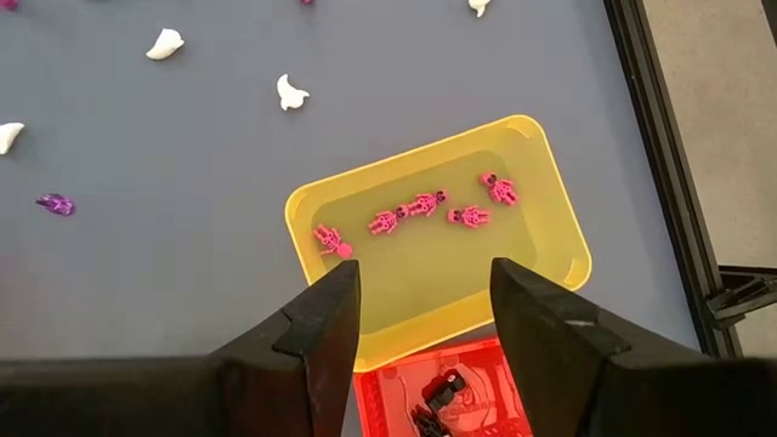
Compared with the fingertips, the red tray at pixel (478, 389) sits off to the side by 2.5 inches right.
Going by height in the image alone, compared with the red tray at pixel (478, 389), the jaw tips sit higher.
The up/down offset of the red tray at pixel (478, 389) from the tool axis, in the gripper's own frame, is 7.3 inches down.
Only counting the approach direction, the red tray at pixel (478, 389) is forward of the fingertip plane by 6.1 inches.
